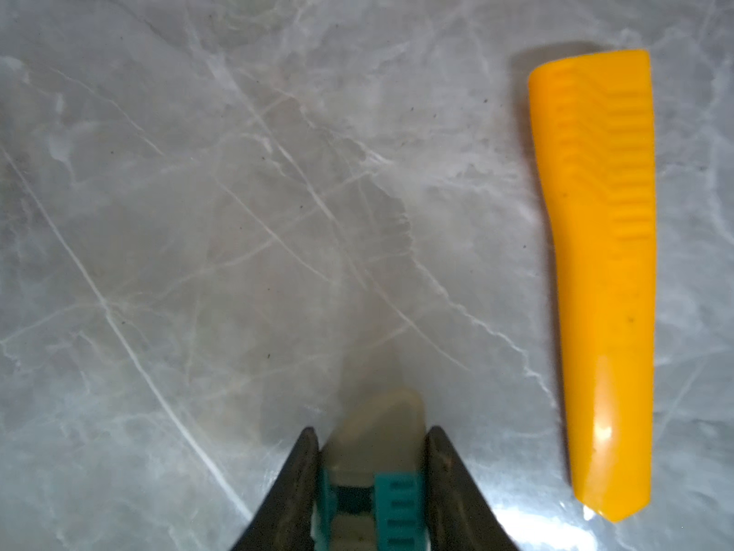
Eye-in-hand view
- Distance of the yellow ribbed plastic handle at (599, 286) from the lens?
(A) 0.182 metres (B) 0.096 metres (C) 0.050 metres (D) 0.347 metres
- B
- What distance is pixel (186, 196) from the camera at?
(A) 0.122 metres (B) 0.195 metres
- A
- For pixel (10, 109) and pixel (659, 323), which is farther from the camera?
(A) pixel (10, 109) (B) pixel (659, 323)
- A
- depth of pixel (200, 323)
(A) 0.121 metres (B) 0.058 metres
- A
- Along the viewing direction, how far away is pixel (405, 118)?
(A) 0.013 metres (B) 0.027 metres (C) 0.114 metres (D) 0.056 metres
- C
- Say whether pixel (289, 117) is located less than 0.2 metres from the camera that shot this.
(A) No (B) Yes
- B
- Is pixel (423, 302) in excess of 0.059 metres from the lens?
(A) No (B) Yes
- B
